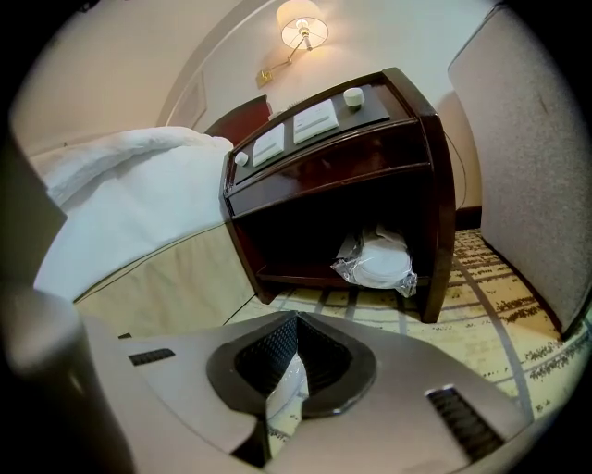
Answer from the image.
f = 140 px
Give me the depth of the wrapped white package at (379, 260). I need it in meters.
0.222

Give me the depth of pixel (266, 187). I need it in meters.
0.287

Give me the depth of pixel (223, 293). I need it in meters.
0.390

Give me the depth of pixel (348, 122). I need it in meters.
0.182

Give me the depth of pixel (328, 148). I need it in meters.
0.201

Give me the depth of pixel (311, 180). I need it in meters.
0.236

